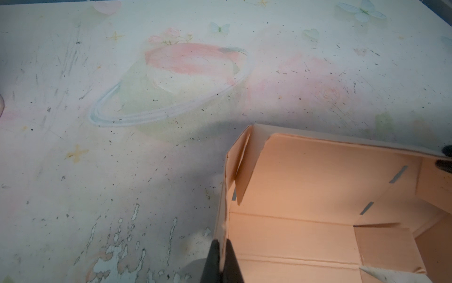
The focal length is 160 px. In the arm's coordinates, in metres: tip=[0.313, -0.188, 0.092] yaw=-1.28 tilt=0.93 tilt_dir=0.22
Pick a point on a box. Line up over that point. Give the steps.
Box: at (335, 209)
Spot straight below the gripper: (213, 238)
Offset right in the image ≈ 0.125 m
Offset up in the image ≈ 0.025 m
Image right, in the arm's axes = (cos(yaw), sin(yaw)) = (cos(-1.28), sin(-1.28)) = (0.287, -0.958)
Image up, in the arm's axes = (-sin(yaw), cos(yaw)) = (0.958, 0.287)
Move = offset right · image right + offset up · image up = 0.125 · (0.287, -0.958) + 0.025 · (0.958, 0.287) = (0.060, -0.113) m
New position = tip + move = (0.313, -0.188) + (0.060, -0.113) = (0.373, -0.301) m
Distance to move = √(0.060² + (-0.113)²) = 0.128 m
Lined up before the move (within 0.02 m)? 0.128 ≥ 0.02, so no
